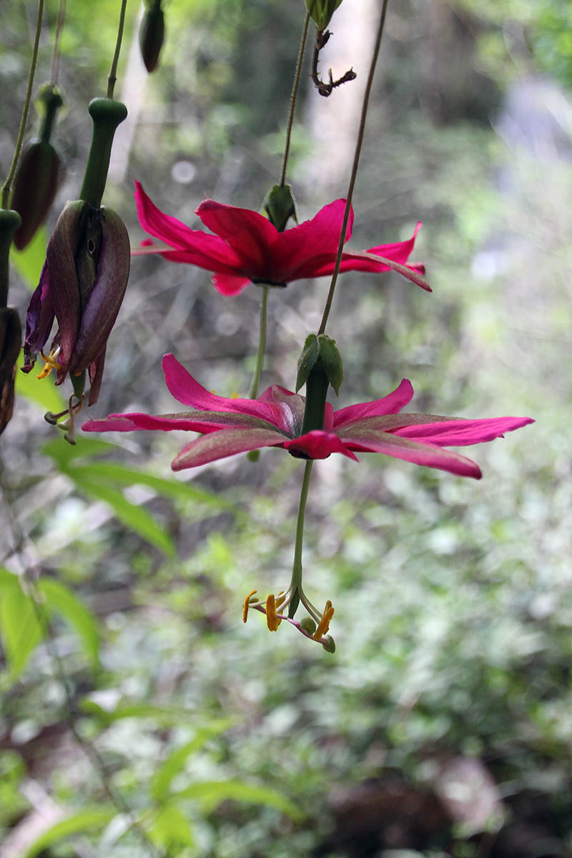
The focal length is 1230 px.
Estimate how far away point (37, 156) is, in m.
0.389
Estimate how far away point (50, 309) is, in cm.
33.0
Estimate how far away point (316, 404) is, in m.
0.330
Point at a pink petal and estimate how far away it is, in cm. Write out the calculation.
Position in the image: (177, 421)
Endpoints: (83, 425), (265, 421)
Span in the image = √((265 - 83)² + (425 - 421)²) = 182 px
Actual span ≈ 4.5 cm
Depth = focal length · actual span / span in the image = 1230 · 4.5 / 182 = 30.4 cm
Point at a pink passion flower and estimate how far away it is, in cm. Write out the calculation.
Position in the image: (315, 443)
Endpoints: (86, 423), (532, 420)
Span in the image = √((532 - 86)² + (423 - 420)²) = 446 px
Actual span ≈ 11.3 cm
Depth = focal length · actual span / span in the image = 1230 · 11.3 / 446 = 31.2 cm
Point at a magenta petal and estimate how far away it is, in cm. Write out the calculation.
Position in the image: (462, 430)
Endpoints: (394, 434), (533, 422)
Span in the image = √((533 - 394)² + (434 - 422)²) = 140 px
Actual span ≈ 3.5 cm
Depth = focal length · actual span / span in the image = 1230 · 3.5 / 140 = 30.8 cm
